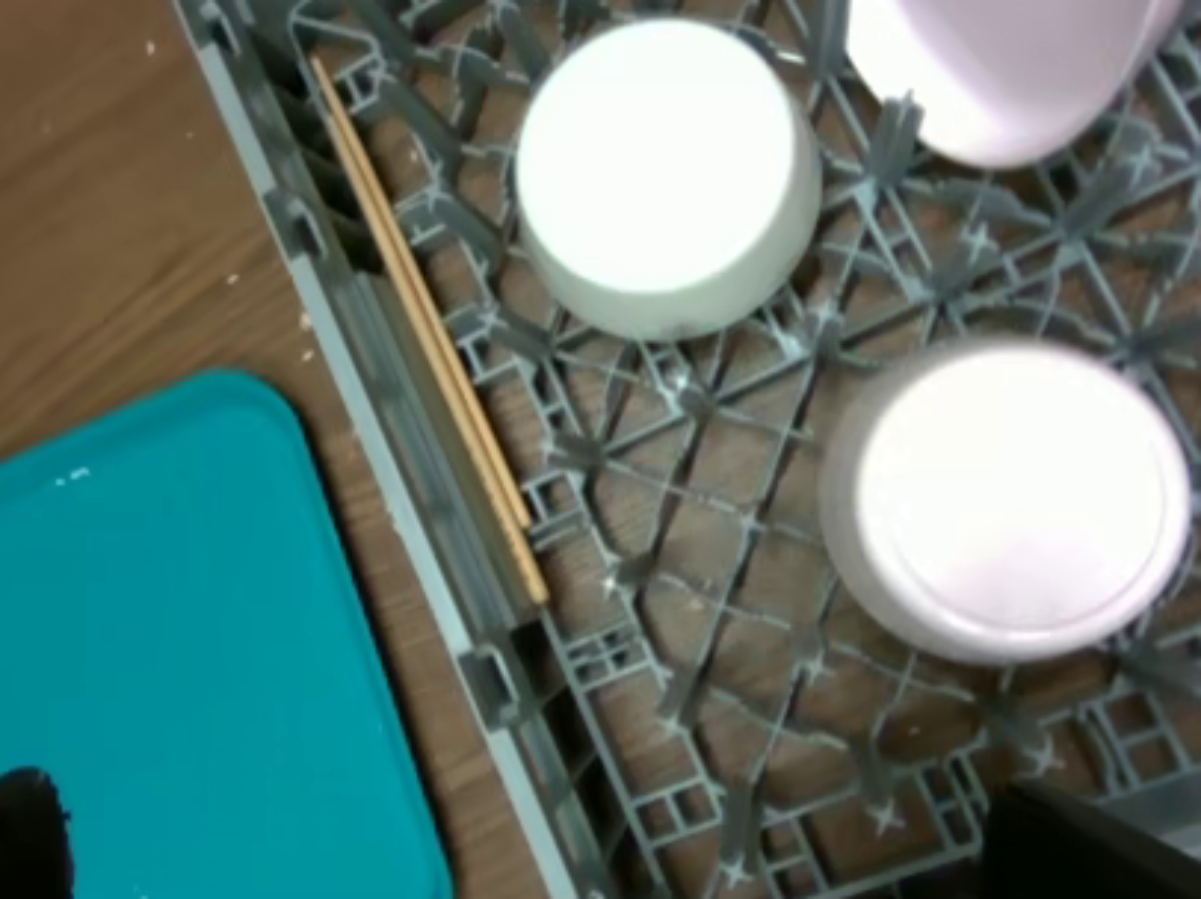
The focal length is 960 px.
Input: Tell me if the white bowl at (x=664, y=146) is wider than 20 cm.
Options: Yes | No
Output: No
